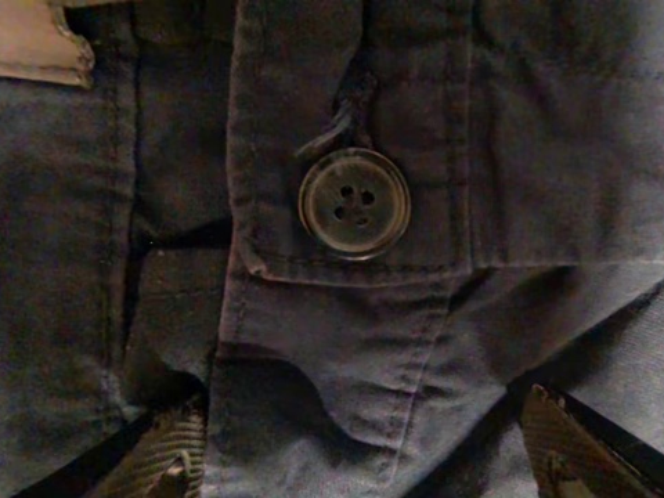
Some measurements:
- Estimate the camera's range to the spot at pixel 630,159.
[A] 41 millimetres [B] 302 millimetres [C] 79 millimetres [D] 155 millimetres
- C
- Estimate the camera's range to the spot at pixel 624,414.
[A] 95 millimetres [B] 198 millimetres
- A
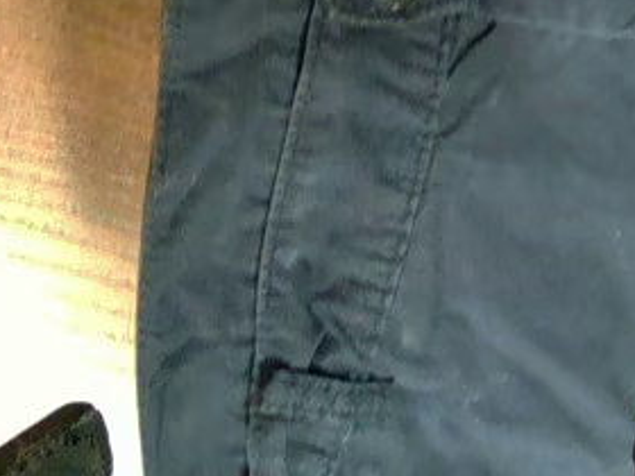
- Estimate the camera's range to the spot at pixel 525,239.
[A] 105 millimetres [B] 154 millimetres [C] 226 millimetres
- C
- Estimate the camera's range to the spot at pixel 261,313.
[A] 101 millimetres [B] 880 millimetres [C] 208 millimetres [D] 428 millimetres
- C
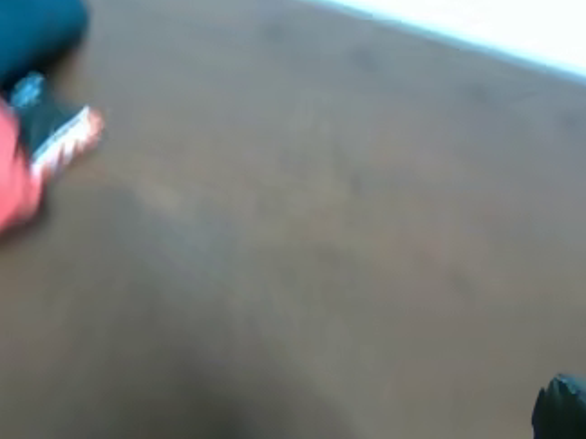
- Estimate the camera's range to the spot at pixel 174,29.
[A] 482 millimetres [B] 1032 millimetres
- A
- Estimate the camera's range to the spot at pixel 400,179.
[A] 422 millimetres [B] 195 millimetres
- A
